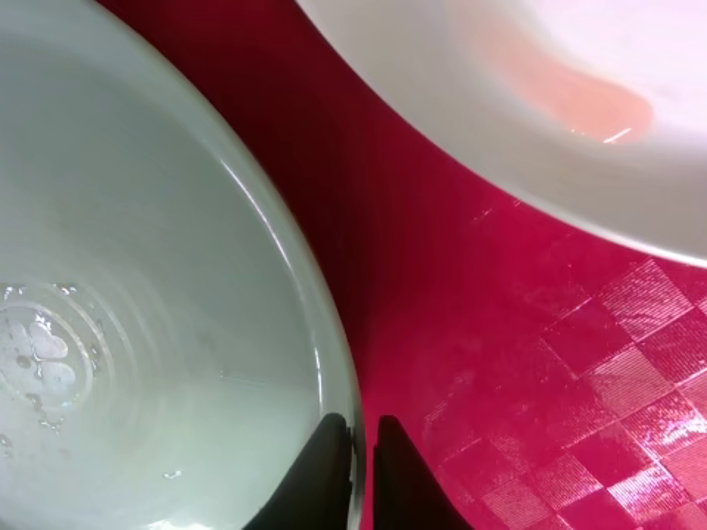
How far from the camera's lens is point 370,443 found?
0.369 feet

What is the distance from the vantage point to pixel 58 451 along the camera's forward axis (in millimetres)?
137

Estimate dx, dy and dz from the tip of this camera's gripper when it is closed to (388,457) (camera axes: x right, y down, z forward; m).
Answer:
(0.005, -0.005, -0.021)

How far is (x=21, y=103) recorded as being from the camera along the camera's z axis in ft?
0.344

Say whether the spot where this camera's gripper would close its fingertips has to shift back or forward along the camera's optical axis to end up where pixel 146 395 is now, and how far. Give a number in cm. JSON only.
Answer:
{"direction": "forward", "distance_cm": 2.7}

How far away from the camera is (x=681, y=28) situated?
68 millimetres

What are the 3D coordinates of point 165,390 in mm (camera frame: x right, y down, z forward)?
(-47, 32, 120)

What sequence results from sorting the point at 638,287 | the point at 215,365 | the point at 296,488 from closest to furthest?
the point at 296,488, the point at 638,287, the point at 215,365

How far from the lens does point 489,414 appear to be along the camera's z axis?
0.339ft

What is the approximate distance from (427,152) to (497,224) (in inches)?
0.75

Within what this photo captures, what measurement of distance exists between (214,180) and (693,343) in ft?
0.324

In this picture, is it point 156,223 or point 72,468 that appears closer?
point 156,223

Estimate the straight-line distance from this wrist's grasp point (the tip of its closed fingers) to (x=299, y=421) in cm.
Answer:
2.2

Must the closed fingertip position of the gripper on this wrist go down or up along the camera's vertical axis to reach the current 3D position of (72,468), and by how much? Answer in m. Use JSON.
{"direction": "down", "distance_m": 0.024}

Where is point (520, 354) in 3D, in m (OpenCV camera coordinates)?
(0.034, 0.018, 0.098)

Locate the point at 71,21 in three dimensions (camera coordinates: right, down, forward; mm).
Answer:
(-57, -49, 96)

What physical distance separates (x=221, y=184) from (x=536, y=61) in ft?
0.207

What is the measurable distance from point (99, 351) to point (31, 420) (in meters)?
0.038

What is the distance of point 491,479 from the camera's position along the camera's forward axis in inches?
4.26

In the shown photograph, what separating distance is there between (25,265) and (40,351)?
0.024 meters

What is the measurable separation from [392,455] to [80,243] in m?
0.087

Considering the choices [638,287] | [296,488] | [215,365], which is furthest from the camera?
[215,365]

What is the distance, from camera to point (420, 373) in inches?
4.11

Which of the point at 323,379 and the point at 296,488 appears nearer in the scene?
the point at 296,488

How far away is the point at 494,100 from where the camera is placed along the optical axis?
74 mm

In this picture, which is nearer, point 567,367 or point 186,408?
point 567,367

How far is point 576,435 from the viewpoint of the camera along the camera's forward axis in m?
0.100
